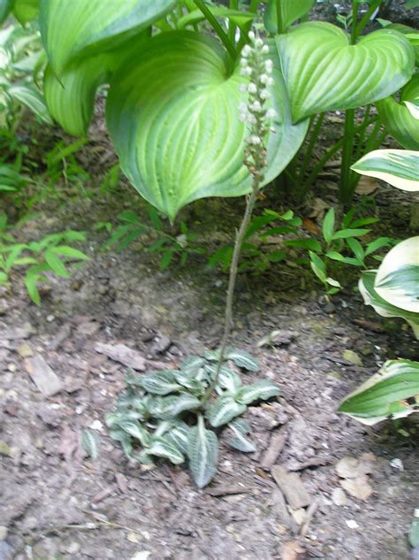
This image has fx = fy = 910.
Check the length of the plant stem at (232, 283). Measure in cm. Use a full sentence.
Physically, the plant stem at (232, 283) is about 19.6 centimeters in length.

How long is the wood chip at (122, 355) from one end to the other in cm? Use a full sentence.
The physical length of the wood chip at (122, 355) comes to roughly 5.6 centimeters.

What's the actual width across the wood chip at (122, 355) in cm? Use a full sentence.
The width of the wood chip at (122, 355) is 1.9 centimeters.

